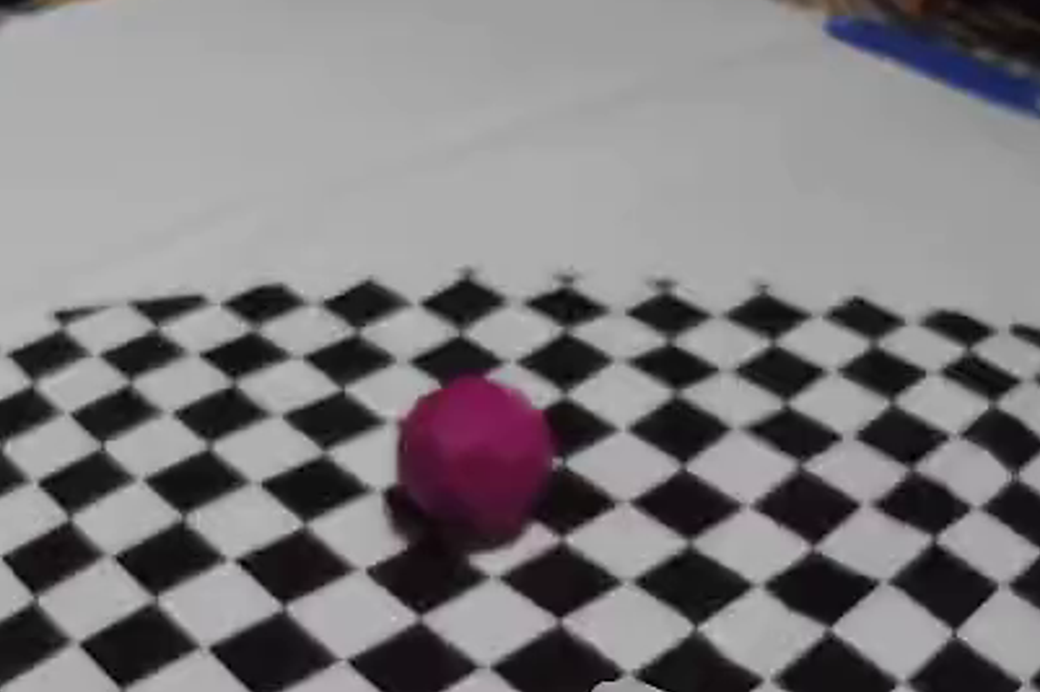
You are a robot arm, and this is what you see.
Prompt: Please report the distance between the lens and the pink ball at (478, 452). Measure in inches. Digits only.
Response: 11.6

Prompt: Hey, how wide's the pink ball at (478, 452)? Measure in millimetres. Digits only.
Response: 32

